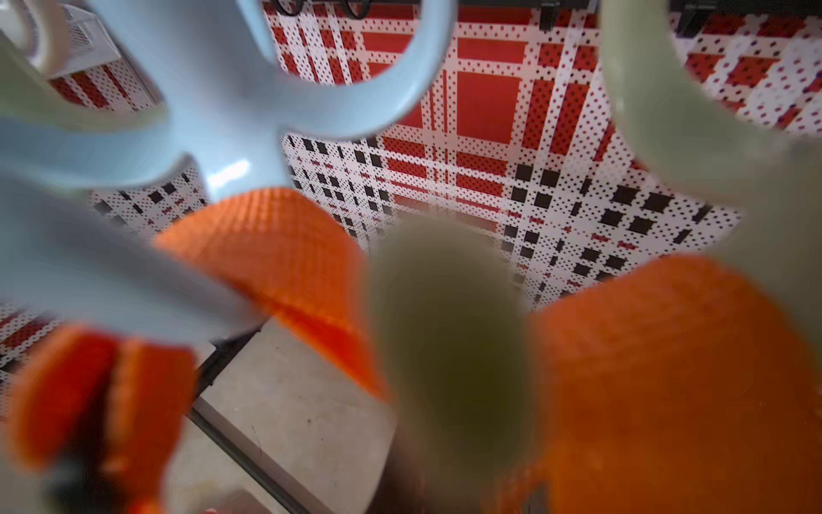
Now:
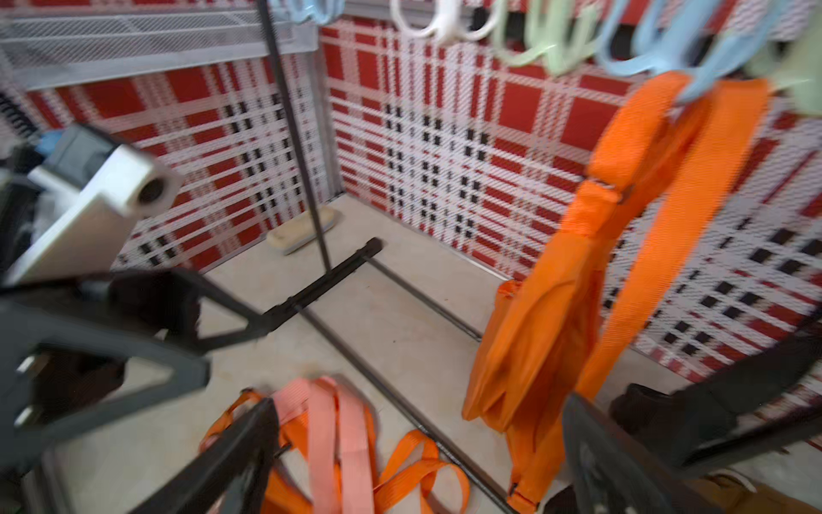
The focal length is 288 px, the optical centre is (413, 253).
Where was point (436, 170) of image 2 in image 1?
[334, 182]
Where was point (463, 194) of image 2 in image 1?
[373, 206]
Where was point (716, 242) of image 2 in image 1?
[672, 237]
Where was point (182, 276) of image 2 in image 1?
moved
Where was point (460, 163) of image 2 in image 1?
[358, 172]
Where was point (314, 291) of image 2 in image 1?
[211, 370]
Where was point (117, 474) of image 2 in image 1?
out of view
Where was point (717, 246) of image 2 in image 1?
[673, 242]
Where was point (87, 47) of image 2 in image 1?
out of view
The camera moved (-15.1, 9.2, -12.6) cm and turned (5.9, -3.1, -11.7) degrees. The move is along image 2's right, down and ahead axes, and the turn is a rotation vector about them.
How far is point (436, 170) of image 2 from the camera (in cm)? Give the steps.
Same point in image 1: (334, 182)
Lens distortion: small
Without the rotation = (334, 182) rotated by (-5.9, 3.1, 11.7) degrees = (364, 201)
Disparity in x = 364 − 436 = -72 px
Pixels from centre = 364 − 413 = -49 px
Depth = (focal length × move right − pixels from centre × move ahead) ÷ disparity = (288 × (-15.1) − (-49) × (-12.6)) ÷ (-72) = (-4348.8 − 617.4) ÷ (-72) = -4966.2 ÷ (-72) = 69.0 cm
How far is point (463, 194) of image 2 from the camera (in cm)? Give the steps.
Same point in image 1: (373, 206)
Lens distortion: small
Without the rotation = (373, 206) rotated by (-5.9, 3.1, 11.7) degrees = (396, 231)
Disparity in x = 396 − 463 = -67 px
Pixels from centre = 396 − 413 = -17 px
Depth = (focal length × move right − pixels from centre × move ahead) ÷ disparity = (288 × (-15.1) − (-17) × (-12.6)) ÷ (-67) = (-4348.8 − 214.2) ÷ (-67) = -4563 ÷ (-67) = 68.1 cm
